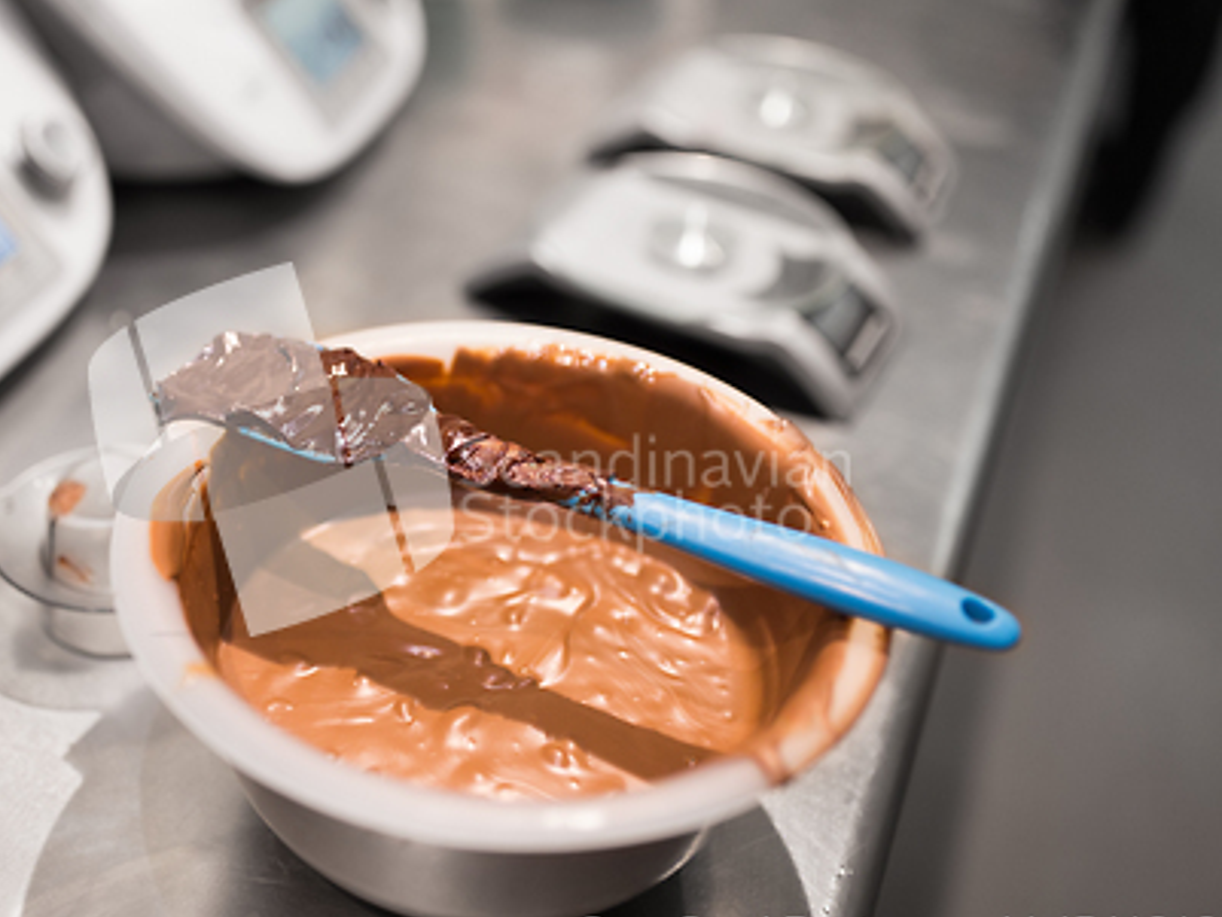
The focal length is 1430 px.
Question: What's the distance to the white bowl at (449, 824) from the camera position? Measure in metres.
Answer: About 0.437 metres.

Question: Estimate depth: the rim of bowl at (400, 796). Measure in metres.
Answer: It's 0.444 metres away.

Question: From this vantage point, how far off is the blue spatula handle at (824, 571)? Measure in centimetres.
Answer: Its depth is about 49.8 centimetres.

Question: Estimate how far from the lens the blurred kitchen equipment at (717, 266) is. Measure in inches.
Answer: It's about 33.5 inches away.

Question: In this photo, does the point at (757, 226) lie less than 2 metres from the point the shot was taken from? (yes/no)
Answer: Yes.

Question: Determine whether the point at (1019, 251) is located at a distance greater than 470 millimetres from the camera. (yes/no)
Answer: Yes.

